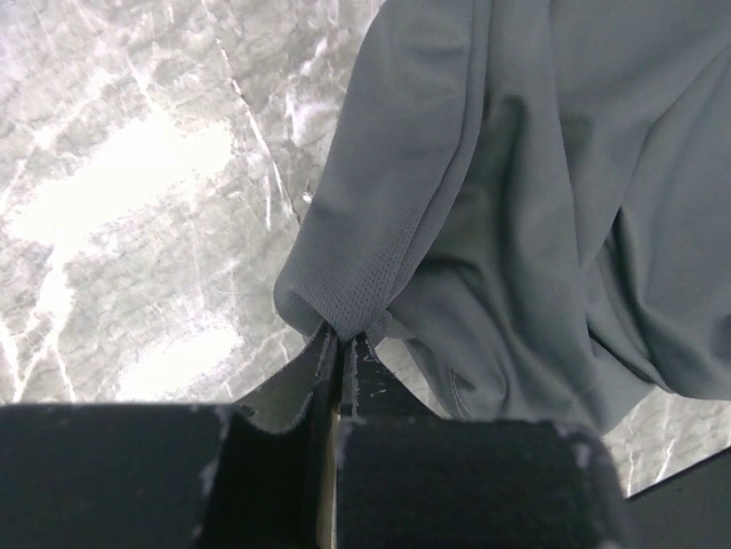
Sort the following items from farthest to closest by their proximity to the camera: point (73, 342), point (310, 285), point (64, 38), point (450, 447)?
point (73, 342) > point (64, 38) > point (310, 285) > point (450, 447)

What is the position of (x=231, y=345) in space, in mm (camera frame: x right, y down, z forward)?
(-65, 33, 219)

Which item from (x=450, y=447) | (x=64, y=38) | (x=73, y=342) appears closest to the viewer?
(x=450, y=447)

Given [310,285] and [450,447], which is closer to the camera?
[450,447]

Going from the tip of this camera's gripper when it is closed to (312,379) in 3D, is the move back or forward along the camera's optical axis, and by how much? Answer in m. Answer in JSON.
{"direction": "back", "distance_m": 0.055}

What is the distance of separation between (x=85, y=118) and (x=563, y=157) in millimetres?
204

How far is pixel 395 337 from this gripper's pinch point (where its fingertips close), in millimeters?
66

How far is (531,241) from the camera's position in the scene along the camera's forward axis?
19.8 centimetres

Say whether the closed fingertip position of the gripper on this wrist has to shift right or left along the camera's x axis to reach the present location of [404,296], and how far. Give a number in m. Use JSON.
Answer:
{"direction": "right", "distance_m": 0.025}

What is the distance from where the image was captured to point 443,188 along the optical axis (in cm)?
17.1

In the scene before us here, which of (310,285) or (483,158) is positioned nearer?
(310,285)

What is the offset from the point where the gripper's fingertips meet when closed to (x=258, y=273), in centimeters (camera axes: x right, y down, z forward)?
(-4.4, -1.9, 6.3)

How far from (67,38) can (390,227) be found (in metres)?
0.152

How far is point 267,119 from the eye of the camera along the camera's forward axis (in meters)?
0.198

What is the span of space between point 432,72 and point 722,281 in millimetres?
168

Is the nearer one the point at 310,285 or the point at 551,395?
the point at 310,285

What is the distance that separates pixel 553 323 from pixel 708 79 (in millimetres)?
135

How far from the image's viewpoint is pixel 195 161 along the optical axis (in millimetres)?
197

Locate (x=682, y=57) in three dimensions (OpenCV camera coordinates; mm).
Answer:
(145, -100, 201)

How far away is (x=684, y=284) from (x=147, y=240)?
250mm

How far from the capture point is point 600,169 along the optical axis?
7.72 inches

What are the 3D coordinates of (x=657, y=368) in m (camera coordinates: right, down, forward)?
(0.146, 0.046, 0.221)

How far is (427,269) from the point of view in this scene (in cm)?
21.1

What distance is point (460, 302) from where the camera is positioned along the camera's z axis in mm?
212

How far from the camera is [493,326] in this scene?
217 millimetres

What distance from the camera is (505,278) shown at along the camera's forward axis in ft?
0.692

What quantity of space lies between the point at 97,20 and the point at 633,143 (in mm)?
235
